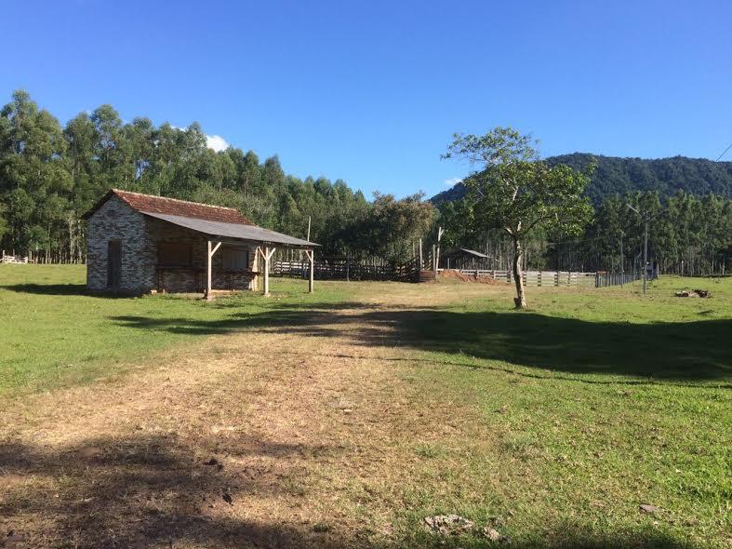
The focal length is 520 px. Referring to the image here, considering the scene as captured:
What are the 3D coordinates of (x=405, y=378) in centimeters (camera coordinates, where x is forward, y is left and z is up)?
(855, -66, -170)

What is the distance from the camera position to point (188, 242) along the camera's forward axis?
2653 cm

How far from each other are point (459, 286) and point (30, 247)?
52.5 metres

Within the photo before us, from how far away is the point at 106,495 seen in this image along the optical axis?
12.5ft

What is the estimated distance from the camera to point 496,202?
21.2 m

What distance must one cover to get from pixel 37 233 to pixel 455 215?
57.9 m

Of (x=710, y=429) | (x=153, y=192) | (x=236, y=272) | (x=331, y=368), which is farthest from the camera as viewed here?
(x=153, y=192)

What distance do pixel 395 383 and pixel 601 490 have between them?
4.17m

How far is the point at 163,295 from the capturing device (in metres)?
24.5

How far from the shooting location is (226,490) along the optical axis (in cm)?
397

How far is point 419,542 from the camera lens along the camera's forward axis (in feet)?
10.8

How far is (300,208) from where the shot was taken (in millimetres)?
71125

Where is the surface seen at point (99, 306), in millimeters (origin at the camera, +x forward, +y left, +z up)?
(19516, 9974, -1203)

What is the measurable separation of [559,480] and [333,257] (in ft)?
157

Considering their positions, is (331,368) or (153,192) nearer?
(331,368)

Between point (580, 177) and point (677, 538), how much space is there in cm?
1885

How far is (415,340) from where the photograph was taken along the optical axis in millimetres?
13078

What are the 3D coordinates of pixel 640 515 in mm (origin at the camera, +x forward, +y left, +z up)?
(3752, -1978, -1733)

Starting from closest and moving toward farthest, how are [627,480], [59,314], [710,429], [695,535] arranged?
[695,535], [627,480], [710,429], [59,314]

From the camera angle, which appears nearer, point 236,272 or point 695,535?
point 695,535

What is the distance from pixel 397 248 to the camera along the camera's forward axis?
58000 mm

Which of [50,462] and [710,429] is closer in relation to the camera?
[50,462]

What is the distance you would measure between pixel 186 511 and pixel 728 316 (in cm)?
1980
